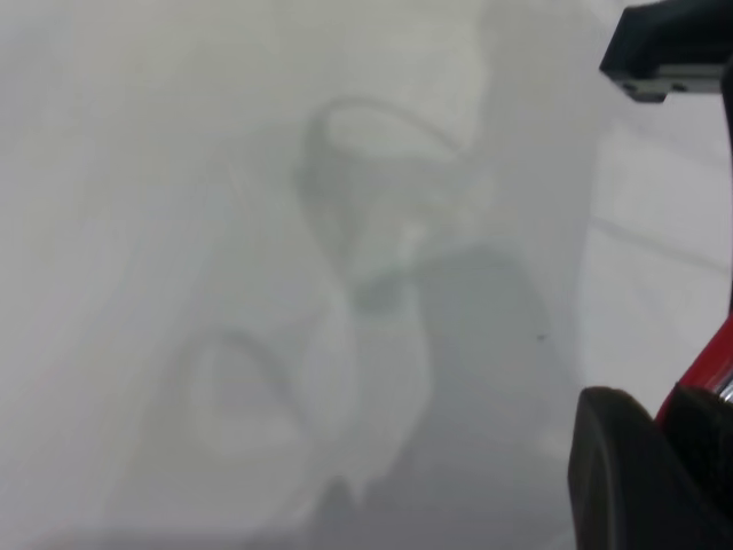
Question: Estimate the camera's range to the spot at pixel (385, 93). In centimetres, please. Format: JSON
Answer: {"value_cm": 29.0}

Question: Pick the farther one: the spot at pixel (562, 213) or the spot at pixel (482, 496). Format: JSON
Answer: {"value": "spot at pixel (562, 213)"}

Question: Which is closer to the camera if you compare the spot at pixel (711, 258) and the spot at pixel (23, 411)? Format: JSON
Answer: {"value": "spot at pixel (23, 411)"}

